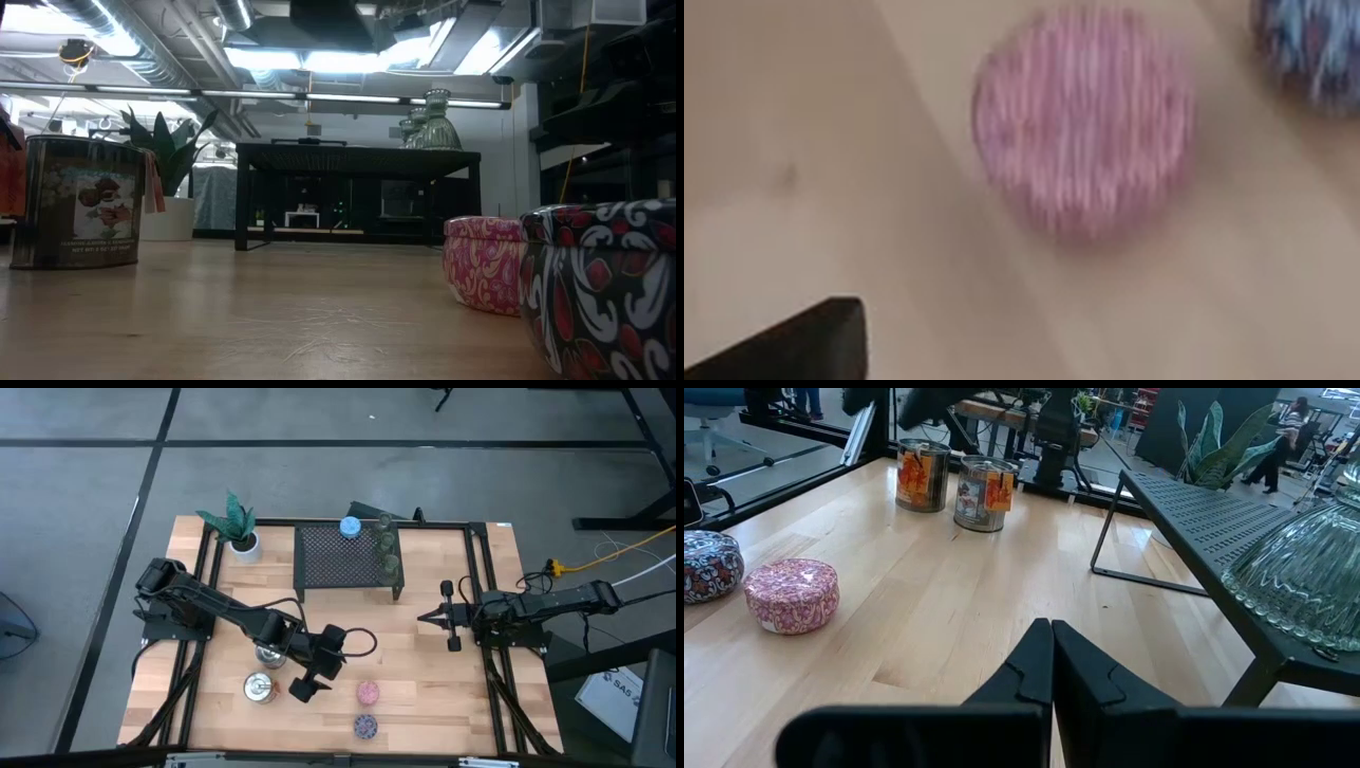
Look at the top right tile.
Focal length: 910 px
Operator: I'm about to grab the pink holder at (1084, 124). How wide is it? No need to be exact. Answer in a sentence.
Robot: Edge to edge, the pink holder at (1084, 124) spans 6 cm.
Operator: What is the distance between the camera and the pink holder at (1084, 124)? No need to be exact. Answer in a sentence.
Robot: The camera is separated from the pink holder at (1084, 124) by 25 cm.
